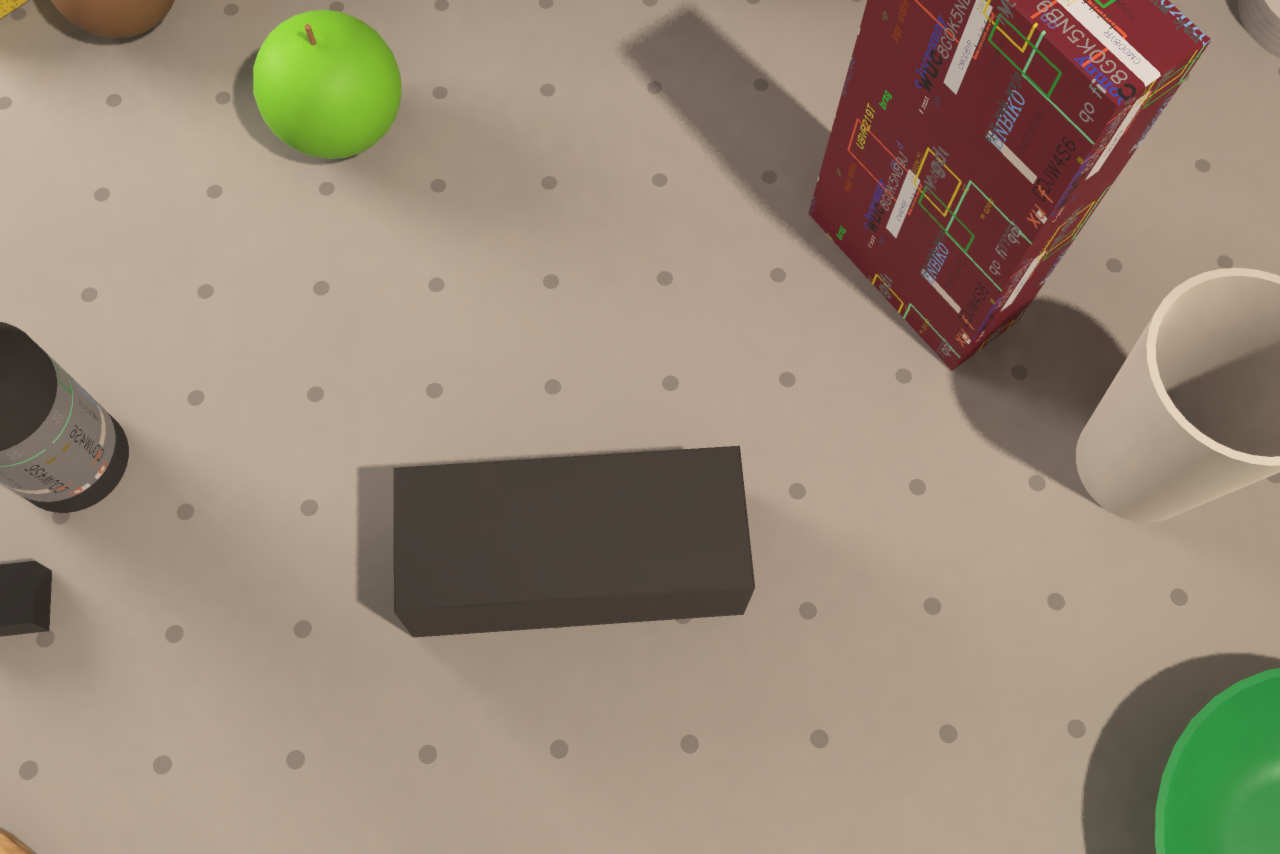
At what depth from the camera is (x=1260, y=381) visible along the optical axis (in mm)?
463

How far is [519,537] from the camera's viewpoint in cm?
44.9

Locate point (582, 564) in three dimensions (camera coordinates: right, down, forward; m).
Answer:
(-0.020, 0.049, 0.446)

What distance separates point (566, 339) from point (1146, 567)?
0.250 metres

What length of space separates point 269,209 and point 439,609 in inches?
8.31

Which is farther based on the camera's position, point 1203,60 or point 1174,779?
point 1203,60

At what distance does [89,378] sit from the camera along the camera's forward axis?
0.517 meters

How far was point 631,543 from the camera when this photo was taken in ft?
1.472

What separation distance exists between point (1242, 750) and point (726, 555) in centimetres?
20.5

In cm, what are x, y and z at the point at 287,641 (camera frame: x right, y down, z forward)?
(-13.4, 8.2, 48.0)

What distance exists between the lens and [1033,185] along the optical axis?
15.87 inches

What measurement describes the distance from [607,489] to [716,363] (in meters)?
0.095

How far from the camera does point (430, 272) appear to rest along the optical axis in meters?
0.537

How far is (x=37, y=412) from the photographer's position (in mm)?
430

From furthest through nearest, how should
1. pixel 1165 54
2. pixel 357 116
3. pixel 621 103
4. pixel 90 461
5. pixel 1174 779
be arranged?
pixel 621 103 → pixel 357 116 → pixel 90 461 → pixel 1174 779 → pixel 1165 54

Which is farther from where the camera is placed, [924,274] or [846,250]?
[846,250]

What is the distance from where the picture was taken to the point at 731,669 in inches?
18.86
